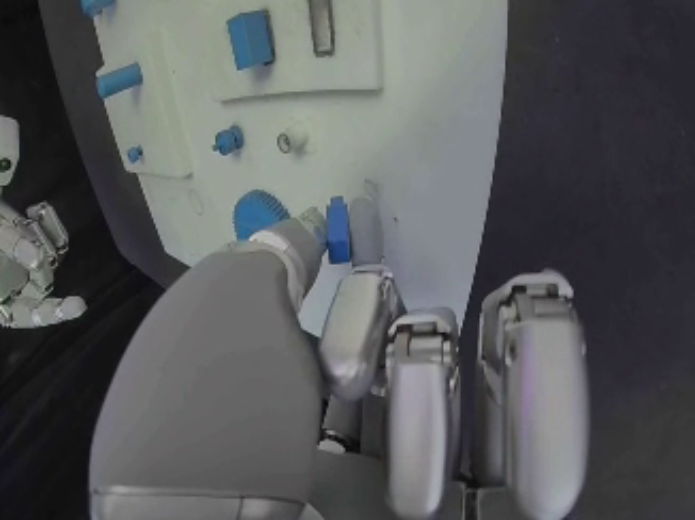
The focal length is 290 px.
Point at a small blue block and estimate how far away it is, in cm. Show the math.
Pixel: (248, 35)
Edge pixels: (246, 12), (256, 65)
Apparent size = √((256 - 246)² + (65 - 12)²) = 54 px
Physical size ≈ 2.3 cm
Distance = focal length × physical size / apparent size = 290 × 2.3 / 54 = 12.4 cm
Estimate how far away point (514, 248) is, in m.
0.124
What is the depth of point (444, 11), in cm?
9.1
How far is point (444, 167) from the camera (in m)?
0.125
